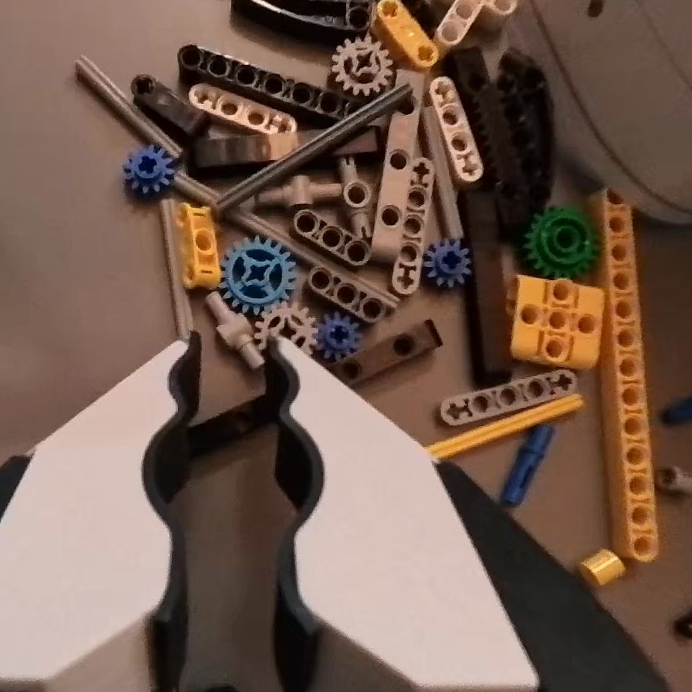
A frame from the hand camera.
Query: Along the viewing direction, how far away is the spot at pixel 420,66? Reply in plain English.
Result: I'd say 182 mm.
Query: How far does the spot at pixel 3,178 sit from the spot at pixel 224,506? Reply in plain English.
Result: About 110 mm, straight-line.
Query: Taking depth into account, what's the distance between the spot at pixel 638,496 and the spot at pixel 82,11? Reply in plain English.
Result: I get 205 mm.
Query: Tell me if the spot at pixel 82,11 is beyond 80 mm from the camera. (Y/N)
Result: Y.
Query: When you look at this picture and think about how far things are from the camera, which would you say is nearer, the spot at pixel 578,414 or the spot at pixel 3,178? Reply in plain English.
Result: The spot at pixel 3,178 sits closer.
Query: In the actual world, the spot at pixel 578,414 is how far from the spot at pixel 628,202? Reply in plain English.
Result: Roughly 60 mm in a straight line.
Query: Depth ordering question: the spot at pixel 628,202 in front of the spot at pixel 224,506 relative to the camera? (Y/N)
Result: N.
